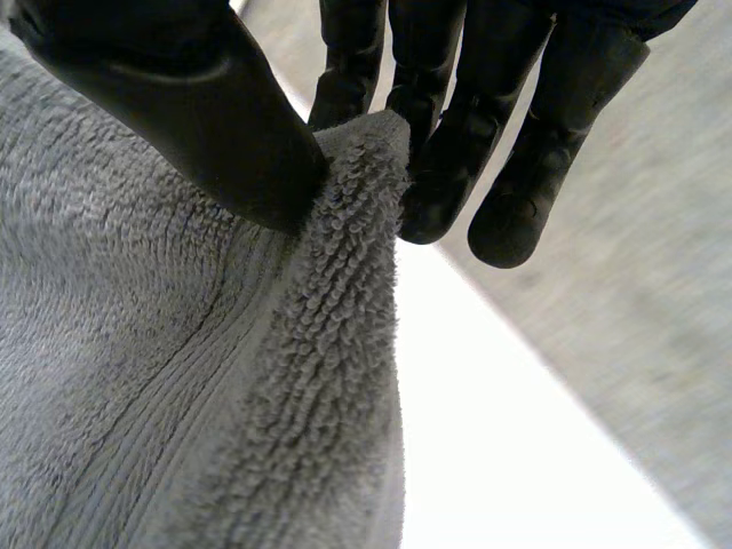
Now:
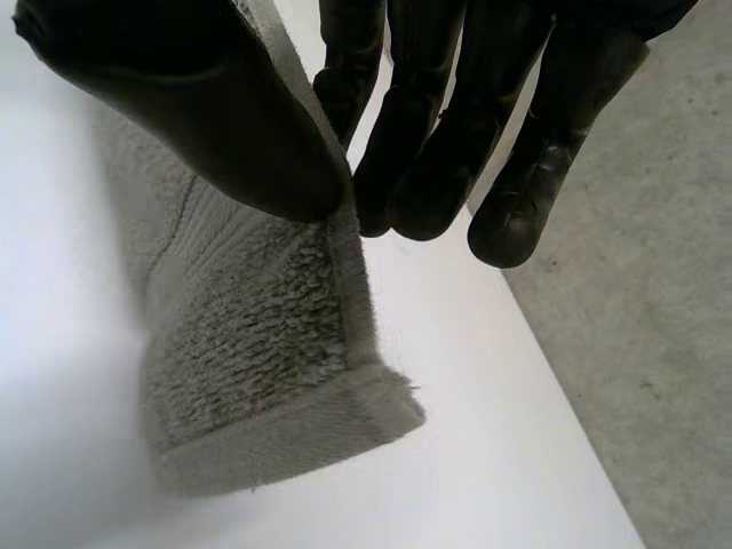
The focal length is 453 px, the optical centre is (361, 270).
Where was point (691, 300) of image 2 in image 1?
[678, 279]
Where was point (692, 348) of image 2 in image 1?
[694, 327]
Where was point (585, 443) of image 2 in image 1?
[618, 456]
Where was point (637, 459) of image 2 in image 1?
[677, 459]
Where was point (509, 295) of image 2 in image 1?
[496, 319]
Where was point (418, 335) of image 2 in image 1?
[422, 383]
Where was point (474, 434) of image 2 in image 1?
[512, 479]
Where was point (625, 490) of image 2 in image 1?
[675, 497]
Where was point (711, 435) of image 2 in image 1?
out of view
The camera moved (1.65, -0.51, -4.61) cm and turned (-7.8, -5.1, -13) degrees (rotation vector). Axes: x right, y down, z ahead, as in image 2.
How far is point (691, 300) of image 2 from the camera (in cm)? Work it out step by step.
Match in image 1: (678, 279)
Lens distortion: small
Without the rotation = (678, 279) rotated by (7.8, 5.1, 13) degrees = (736, 297)
Parallax in x = 736 - 691 = 45 px
Pixels from centre = 736 - 361 = 375 px
Depth = (focal length * move right - pixels from centre * move ahead) / parallax = (453 * 1.65 - 375 * (-4.61)) / 45 = (747.45 - (-1728.75)) / 45 = 2476.2 / 45 = 55.0 cm
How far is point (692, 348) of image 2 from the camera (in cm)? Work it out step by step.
Match in image 1: (694, 327)
Lens distortion: small
Without the rotation = (694, 327) rotated by (7.8, 5.1, 13) degrees = (737, 349)
Parallax in x = 737 - 692 = 45 px
Pixels from centre = 737 - 361 = 376 px
Depth = (focal length * move right - pixels from centre * move ahead) / parallax = (453 * 1.65 - 376 * (-4.61)) / 45 = (747.45 - (-1733.36)) / 45 = 2480.81 / 45 = 55.1 cm
